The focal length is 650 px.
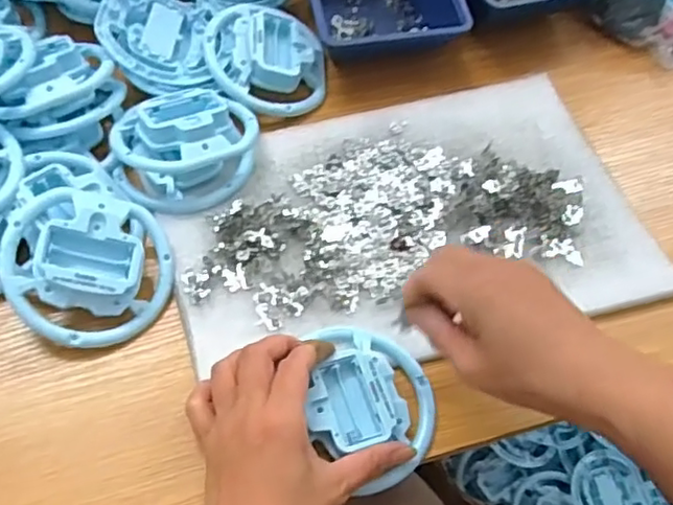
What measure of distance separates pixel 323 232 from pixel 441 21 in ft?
0.71

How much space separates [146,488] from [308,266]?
176 millimetres

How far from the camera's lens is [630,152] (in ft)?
1.76

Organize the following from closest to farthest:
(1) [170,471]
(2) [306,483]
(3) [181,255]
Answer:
(2) [306,483] → (1) [170,471] → (3) [181,255]

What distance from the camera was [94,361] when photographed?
0.40 meters

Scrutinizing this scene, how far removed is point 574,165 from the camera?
1.682 feet

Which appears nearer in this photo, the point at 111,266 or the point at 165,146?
the point at 111,266

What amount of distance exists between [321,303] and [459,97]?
0.22m

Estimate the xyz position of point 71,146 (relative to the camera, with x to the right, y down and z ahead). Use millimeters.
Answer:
(-190, -73, 465)

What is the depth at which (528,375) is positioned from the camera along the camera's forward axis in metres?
0.32

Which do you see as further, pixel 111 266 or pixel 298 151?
pixel 298 151

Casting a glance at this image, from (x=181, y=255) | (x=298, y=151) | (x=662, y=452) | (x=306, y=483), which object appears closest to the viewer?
(x=662, y=452)

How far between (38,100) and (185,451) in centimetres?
26.0

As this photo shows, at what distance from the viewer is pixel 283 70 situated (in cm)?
51.4

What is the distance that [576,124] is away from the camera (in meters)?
0.55

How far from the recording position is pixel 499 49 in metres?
0.59

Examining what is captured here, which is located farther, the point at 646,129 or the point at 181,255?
the point at 646,129

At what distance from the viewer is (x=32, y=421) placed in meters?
0.38

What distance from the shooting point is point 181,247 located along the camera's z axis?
1.456 ft

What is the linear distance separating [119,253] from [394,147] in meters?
0.22

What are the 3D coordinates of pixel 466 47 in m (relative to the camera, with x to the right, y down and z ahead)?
(0.107, -0.168, 0.582)

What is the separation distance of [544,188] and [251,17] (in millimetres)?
260

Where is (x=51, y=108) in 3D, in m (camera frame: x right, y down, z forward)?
(-0.198, -0.097, 0.453)
